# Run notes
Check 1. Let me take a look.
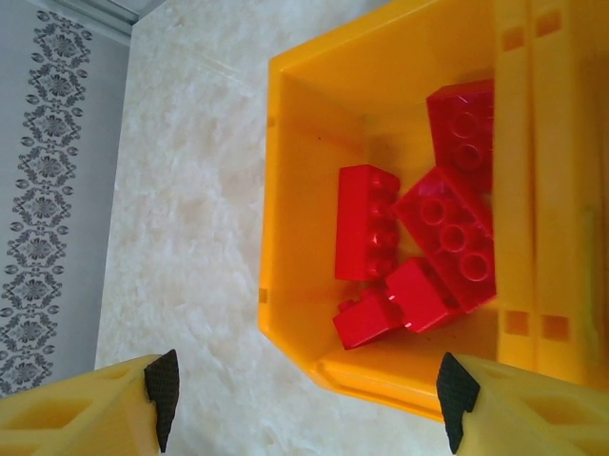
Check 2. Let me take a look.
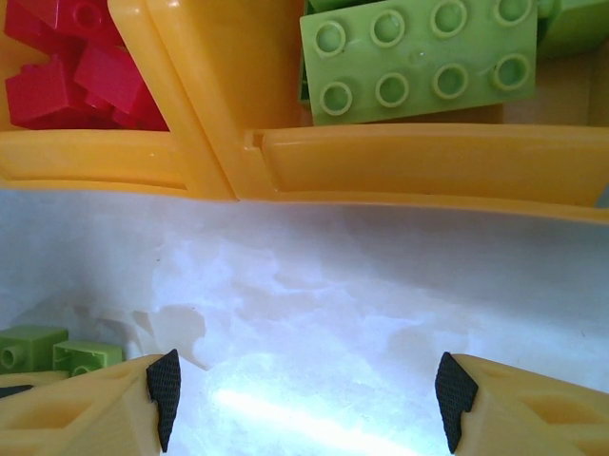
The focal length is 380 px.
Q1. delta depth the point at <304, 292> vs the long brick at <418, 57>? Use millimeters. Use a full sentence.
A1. The depth offset of the point at <304, 292> relative to the long brick at <418, 57> is 49 mm.

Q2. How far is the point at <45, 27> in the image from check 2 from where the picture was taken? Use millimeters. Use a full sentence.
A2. The point at <45, 27> in the image from check 2 appears at a camera distance of 149 mm.

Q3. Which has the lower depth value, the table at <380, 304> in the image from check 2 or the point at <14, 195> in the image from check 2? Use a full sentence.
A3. The nearer to the camera, of the table at <380, 304> in the image from check 2 and the point at <14, 195> in the image from check 2, is the table at <380, 304> in the image from check 2.

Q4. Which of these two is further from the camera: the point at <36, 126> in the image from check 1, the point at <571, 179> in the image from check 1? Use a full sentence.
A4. Out of the point at <36, 126> in the image from check 1 and the point at <571, 179> in the image from check 1, the one further from the camera is the point at <36, 126> in the image from check 1.

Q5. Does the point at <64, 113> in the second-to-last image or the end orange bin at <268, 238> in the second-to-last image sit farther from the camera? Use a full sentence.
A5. Between the point at <64, 113> in the second-to-last image and the end orange bin at <268, 238> in the second-to-last image, the greater distance from the camera belongs to the point at <64, 113> in the second-to-last image.

